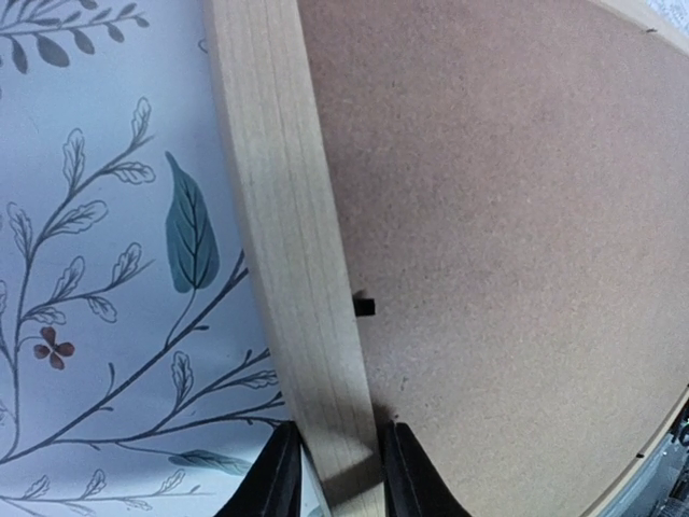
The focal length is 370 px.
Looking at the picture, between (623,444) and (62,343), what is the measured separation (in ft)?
1.00

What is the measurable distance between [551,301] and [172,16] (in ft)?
0.49

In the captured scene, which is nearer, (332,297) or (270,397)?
(332,297)

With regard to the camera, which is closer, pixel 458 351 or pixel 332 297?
pixel 332 297

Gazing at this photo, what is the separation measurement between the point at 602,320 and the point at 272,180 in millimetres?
149

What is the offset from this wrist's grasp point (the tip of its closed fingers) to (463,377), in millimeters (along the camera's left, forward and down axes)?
(-37, 9, -14)

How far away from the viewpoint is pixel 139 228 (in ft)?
0.27

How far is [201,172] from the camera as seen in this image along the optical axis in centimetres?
8.6

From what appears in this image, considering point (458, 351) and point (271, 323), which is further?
point (458, 351)

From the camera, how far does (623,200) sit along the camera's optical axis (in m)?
0.13

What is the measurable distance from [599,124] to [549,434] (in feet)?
0.43

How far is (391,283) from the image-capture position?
9.0 cm

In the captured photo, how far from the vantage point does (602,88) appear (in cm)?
11.6

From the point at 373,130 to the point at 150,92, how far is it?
57 millimetres

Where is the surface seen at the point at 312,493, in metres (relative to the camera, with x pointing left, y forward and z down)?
(0.010, 0.111, 0.085)

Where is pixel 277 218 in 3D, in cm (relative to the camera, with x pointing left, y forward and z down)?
(1.3, 7.1, -0.7)

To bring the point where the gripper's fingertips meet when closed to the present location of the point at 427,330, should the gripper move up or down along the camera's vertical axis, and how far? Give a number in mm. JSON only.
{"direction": "up", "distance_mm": 31}

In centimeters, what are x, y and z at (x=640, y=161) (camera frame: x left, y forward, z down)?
(-14.4, 13.3, -4.5)

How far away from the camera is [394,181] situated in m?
0.09

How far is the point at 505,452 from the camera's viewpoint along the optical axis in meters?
0.12

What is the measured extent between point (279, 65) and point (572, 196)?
107 mm

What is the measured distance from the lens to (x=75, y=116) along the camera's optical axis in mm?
72

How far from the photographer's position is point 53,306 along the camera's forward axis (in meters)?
0.07

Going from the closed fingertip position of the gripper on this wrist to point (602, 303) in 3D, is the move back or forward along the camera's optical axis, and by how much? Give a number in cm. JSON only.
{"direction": "forward", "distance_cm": 3.6}

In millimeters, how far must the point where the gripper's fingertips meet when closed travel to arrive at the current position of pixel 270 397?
24
